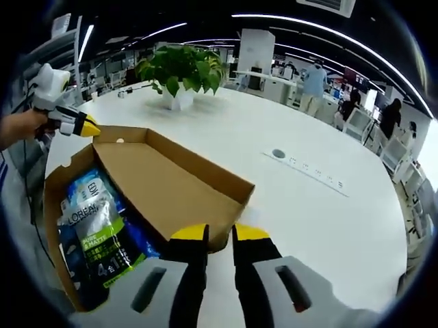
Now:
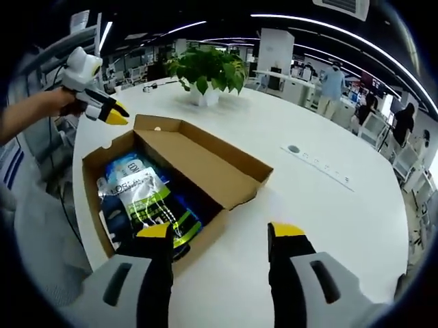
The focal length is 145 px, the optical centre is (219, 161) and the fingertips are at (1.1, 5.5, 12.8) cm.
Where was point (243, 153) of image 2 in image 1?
[218, 168]
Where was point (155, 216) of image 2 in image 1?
[110, 256]
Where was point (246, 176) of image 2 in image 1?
[220, 196]
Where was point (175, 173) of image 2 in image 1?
[127, 201]
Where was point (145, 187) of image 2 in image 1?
[100, 216]
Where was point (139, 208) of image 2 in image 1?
[93, 244]
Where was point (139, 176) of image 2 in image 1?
[95, 202]
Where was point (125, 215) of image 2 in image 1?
[81, 251]
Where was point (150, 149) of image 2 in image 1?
[106, 169]
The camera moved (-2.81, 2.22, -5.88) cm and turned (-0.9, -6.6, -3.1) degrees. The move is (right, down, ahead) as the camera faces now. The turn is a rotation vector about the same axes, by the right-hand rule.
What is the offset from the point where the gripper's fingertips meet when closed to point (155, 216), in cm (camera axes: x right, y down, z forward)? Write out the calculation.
Match in image 1: (110, 256)
Lens distortion: too large to triangulate
Depth ~ 17.3 cm
Right of the camera ~ -8.8 cm
Down from the camera ~ 7.6 cm
Offset = (right, down, depth) - fingertips = (-8.8, 7.6, 17.3) - (1.1, 5.5, 12.8) = (-9.9, 2.1, 4.5) cm
Between the fingers? no
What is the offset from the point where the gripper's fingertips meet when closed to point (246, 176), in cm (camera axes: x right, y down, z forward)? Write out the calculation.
Match in image 1: (220, 196)
Lens distortion: small
Without the rotation = (220, 196) rotated by (0.9, 6.6, 3.1) degrees = (235, 194)
Disparity in y = 194 - 176 = 18 px
Pixels from centre = 194 - 161 = 33 px
Depth = (focal length * move down - pixels from centre * move ahead) / disparity = (145 * 2.22 - 33 * (-5.88)) / 18 = (321.9 - (-194.04)) / 18 = 515.94 / 18 = 28.7 cm
Right of the camera = (x - centre x) * depth / focal length = (246 - 219) * 28.7 / 145 = 5.3 cm
Down from the camera = (y - centre y) * depth / focal length = (176 - 161) * 28.7 / 145 = 3.0 cm
Offset = (right, down, depth) - fingertips = (5.3, 3.0, 28.7) - (1.1, 5.5, 12.8) = (4.2, -2.5, 15.9) cm
Between the fingers? no
